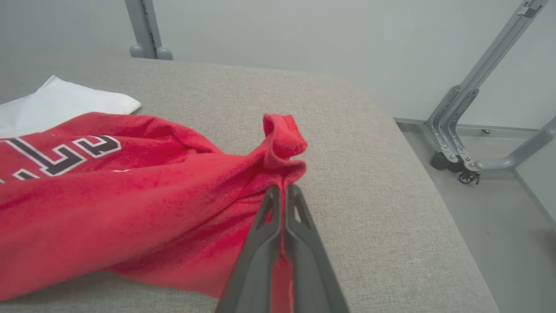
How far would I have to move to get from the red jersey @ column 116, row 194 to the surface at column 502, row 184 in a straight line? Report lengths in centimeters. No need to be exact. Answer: 118 centimeters
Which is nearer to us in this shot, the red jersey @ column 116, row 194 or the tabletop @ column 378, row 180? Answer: the red jersey
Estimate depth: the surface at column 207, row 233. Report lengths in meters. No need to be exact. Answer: 0.15 meters
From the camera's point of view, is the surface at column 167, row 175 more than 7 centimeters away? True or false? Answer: true
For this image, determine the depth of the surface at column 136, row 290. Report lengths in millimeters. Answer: 164 millimeters
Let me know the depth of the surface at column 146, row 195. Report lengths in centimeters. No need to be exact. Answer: 14 centimeters
